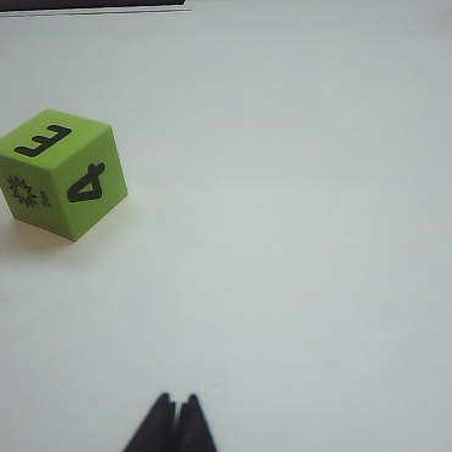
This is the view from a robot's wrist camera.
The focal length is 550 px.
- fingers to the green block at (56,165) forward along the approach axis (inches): 7.6
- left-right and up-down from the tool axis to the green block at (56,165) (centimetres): left 8.7 and down 5.2
